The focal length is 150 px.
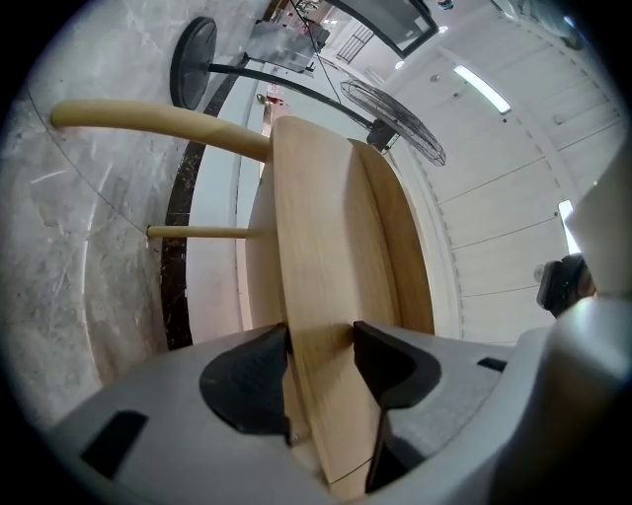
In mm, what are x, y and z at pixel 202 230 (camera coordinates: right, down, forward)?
(-342, -55, 380)

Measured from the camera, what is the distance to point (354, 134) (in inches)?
68.79

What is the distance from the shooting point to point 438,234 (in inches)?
71.46

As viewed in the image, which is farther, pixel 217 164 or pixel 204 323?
pixel 217 164

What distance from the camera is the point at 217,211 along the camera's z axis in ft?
1.80

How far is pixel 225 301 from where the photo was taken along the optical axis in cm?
48.9

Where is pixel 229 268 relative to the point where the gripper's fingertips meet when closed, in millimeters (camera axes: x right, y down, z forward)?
(-349, 25, 417)

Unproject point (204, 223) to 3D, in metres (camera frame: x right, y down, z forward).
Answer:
(-0.452, -0.102, 0.511)

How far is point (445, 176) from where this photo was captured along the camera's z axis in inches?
70.09

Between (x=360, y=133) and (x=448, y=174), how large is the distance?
4.955 feet

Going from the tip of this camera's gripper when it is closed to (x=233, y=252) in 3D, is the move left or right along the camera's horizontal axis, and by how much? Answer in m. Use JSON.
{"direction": "left", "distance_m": 0.344}

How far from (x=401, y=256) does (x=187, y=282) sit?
63.6 cm

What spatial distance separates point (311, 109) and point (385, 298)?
216.0 centimetres

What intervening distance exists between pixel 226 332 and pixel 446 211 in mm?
2836

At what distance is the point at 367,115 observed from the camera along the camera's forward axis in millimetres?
2075

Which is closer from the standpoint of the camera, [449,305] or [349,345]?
[349,345]

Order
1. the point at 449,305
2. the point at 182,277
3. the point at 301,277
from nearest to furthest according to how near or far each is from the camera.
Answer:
the point at 301,277, the point at 182,277, the point at 449,305

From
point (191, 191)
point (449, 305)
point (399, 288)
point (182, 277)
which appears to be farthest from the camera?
point (449, 305)

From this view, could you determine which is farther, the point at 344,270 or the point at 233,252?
the point at 233,252

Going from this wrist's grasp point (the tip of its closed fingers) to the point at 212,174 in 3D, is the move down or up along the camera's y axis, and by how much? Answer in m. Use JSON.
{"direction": "up", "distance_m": 0.395}

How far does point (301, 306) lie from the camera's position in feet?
0.30

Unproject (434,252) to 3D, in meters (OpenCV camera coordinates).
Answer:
(1.619, 0.047, 1.777)

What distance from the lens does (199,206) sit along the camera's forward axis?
0.51 meters

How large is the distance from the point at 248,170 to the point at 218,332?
2.377ft

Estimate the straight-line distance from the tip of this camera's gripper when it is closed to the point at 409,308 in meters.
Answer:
0.07

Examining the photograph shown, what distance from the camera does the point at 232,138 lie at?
12.8 centimetres

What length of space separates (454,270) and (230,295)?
2.67 meters
